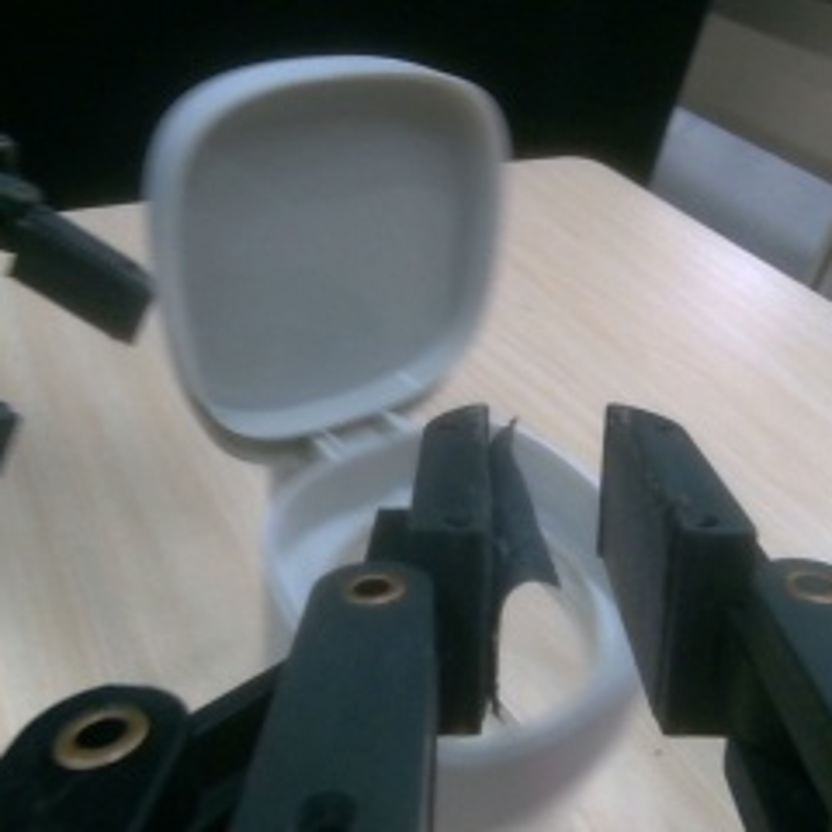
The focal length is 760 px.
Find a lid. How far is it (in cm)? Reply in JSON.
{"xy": [327, 157], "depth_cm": 13.9}
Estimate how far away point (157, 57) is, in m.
0.750
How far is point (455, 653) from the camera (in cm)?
7.4
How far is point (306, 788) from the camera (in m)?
0.048
